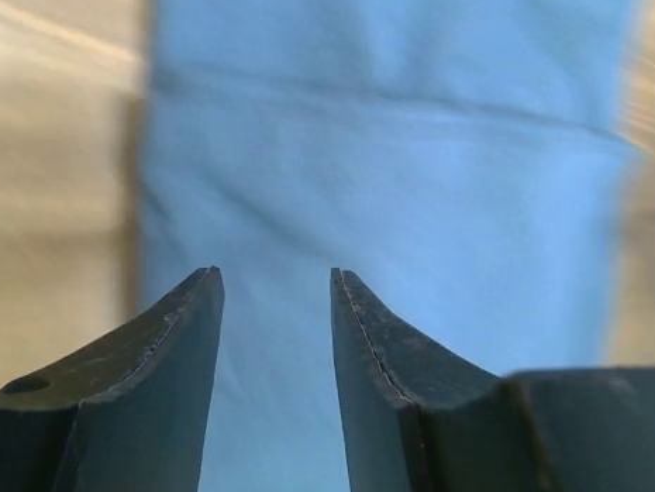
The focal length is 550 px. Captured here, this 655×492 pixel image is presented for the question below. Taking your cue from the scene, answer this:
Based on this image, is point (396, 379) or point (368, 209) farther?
point (368, 209)

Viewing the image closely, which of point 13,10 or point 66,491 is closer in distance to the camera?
point 66,491

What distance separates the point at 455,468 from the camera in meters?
0.049

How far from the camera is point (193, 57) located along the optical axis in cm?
18.5

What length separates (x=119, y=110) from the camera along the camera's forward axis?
0.592 feet

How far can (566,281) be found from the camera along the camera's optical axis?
334 millimetres

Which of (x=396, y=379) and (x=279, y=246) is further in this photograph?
(x=279, y=246)

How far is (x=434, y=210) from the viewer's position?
0.259 metres

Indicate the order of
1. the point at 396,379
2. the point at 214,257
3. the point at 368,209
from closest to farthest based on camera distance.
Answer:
the point at 396,379, the point at 214,257, the point at 368,209

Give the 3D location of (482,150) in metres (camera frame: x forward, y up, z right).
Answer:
(0.273, 0.047, 0.076)

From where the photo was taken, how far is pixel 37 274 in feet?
0.579

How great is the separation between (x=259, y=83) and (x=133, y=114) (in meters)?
0.047

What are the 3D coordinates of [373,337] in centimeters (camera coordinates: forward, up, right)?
(9.6, -1.6, 0.8)

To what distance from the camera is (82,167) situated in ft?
0.582

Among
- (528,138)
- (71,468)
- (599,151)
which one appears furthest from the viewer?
(599,151)

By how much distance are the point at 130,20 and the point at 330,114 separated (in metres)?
0.082

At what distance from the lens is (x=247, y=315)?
0.217 metres

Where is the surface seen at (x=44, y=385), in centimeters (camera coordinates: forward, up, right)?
(7.3, -1.9, -3.8)

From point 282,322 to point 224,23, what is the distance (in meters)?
0.116

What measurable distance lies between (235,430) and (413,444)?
0.619 feet

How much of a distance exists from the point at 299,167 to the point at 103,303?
0.088m

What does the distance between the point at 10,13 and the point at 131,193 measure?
0.219ft

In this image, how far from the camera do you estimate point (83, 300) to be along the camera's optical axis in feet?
0.612
